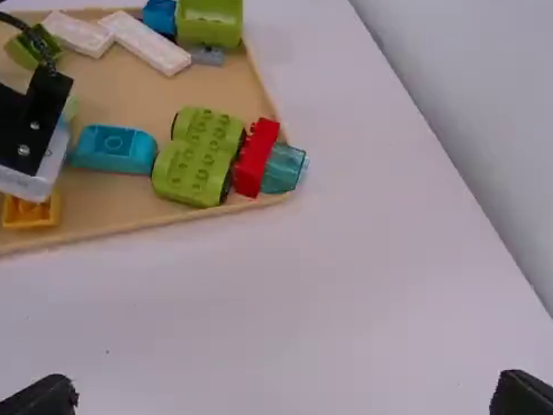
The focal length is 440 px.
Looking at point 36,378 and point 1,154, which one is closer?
point 1,154

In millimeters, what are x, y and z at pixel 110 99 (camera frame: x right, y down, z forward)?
(-153, -99, 415)

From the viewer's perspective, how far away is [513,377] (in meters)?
0.09

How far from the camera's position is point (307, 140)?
435 millimetres

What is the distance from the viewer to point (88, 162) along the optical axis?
14.06 inches

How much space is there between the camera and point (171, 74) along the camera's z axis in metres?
0.44

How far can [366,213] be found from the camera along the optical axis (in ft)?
1.30

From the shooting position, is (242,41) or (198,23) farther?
(242,41)

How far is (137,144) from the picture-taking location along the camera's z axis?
0.36m

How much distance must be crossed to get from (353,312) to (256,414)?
4.20 inches

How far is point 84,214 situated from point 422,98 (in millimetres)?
387

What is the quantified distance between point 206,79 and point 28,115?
8.70 inches

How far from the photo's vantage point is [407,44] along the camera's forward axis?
0.53 meters

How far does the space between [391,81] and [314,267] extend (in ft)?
0.88

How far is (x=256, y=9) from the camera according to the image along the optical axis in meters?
0.54

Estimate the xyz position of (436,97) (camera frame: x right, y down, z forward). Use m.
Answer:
(0.179, -0.122, 0.496)

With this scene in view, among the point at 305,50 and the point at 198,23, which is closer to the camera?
the point at 198,23

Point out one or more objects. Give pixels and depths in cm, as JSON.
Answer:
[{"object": "tan tray", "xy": [126, 96], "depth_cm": 42.0}, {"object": "teal brick", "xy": [284, 168], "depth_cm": 36.7}]
